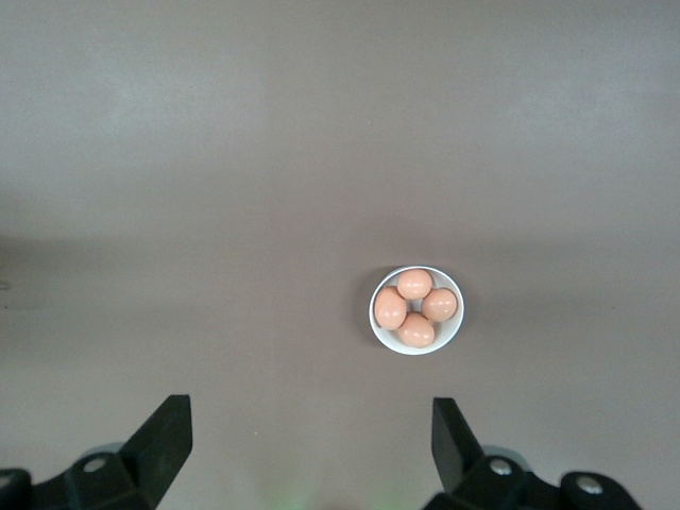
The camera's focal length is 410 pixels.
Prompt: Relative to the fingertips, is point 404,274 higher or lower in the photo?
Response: Higher.

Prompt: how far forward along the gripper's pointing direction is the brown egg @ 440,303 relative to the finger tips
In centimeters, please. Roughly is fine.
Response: 34cm.

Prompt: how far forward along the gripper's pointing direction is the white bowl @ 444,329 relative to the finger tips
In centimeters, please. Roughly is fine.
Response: 36cm.

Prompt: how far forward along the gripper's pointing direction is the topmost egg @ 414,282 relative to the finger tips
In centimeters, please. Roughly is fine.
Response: 34cm.

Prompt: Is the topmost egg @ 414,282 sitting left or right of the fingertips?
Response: Right.

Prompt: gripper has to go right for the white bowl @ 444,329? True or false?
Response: True.

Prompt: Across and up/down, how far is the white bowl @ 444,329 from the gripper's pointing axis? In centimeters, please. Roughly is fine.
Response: 15cm right / 8cm down.

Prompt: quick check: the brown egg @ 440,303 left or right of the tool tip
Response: Right.

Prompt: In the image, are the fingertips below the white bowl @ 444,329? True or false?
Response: True.

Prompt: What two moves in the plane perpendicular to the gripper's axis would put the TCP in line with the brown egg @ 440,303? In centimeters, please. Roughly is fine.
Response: 13cm right / 4cm down.

